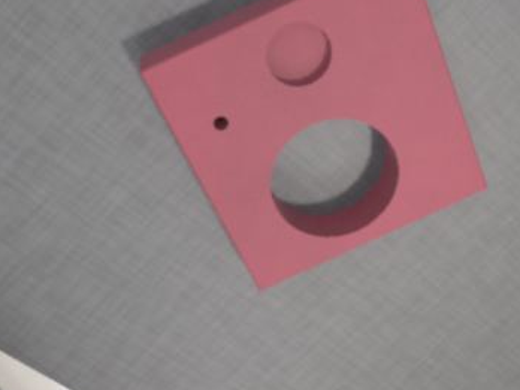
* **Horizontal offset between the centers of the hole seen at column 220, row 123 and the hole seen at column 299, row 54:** 31 millimeters
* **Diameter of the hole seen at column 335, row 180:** 42 millimeters
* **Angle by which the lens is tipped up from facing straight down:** 28°
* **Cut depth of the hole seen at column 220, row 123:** 7 millimeters
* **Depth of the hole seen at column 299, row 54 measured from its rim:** 4 millimeters
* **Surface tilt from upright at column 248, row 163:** 90°
